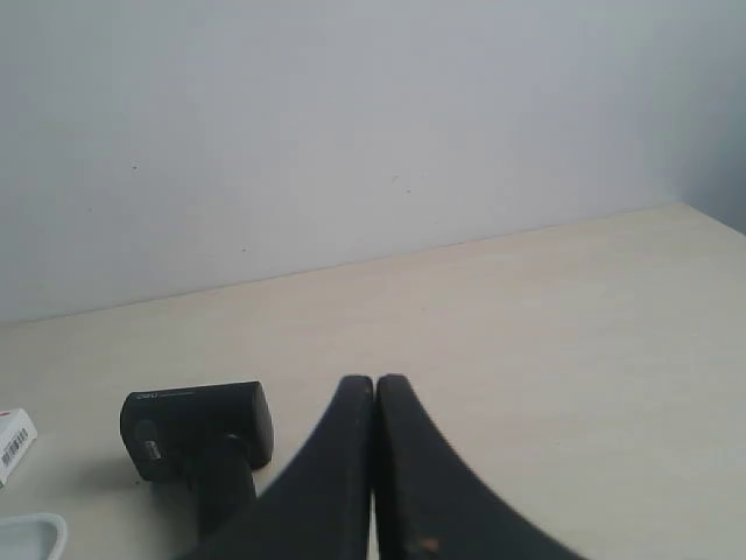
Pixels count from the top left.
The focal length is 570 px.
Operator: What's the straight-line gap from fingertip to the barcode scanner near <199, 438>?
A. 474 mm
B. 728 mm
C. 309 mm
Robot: C. 309 mm
